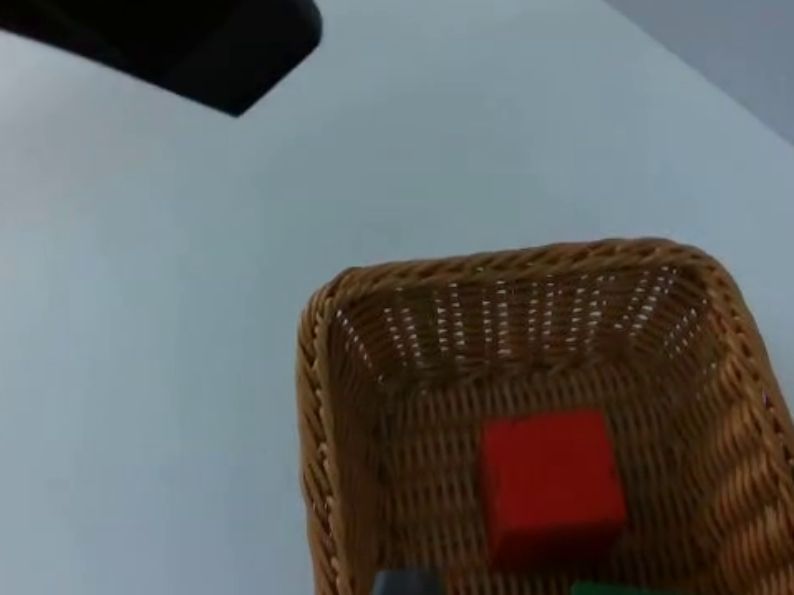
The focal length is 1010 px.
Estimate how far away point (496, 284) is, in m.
0.45
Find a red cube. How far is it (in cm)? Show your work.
Location: (549, 486)
Edges: (543, 413), (561, 563)
Size in the image = √((561 - 543)² + (563 - 413)²) = 151 px
Actual size ≈ 6.2 cm
Depth = focal length · actual size / size in the image = 1010 · 6.2 / 151 = 41.5 cm
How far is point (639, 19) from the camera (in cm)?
62.1
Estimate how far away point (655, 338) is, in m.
0.47
